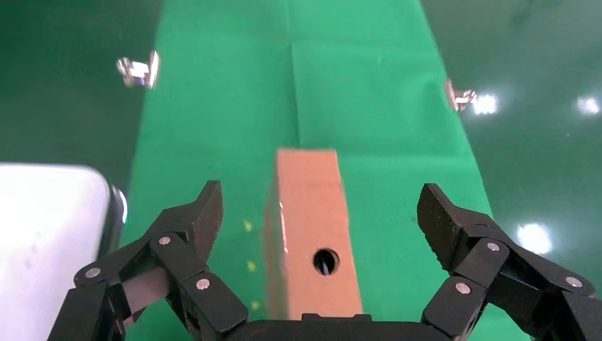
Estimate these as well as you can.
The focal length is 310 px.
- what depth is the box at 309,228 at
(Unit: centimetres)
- About 21.5 centimetres.
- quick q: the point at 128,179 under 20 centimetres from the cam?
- no
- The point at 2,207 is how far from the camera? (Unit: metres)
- The point at 2,207 sits about 0.453 metres away.
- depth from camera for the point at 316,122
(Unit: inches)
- 22.1 inches.
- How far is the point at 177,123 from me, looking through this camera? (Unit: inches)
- Approximately 21.0 inches.
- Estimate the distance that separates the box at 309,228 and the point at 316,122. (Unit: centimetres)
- The distance is about 37.1 centimetres.
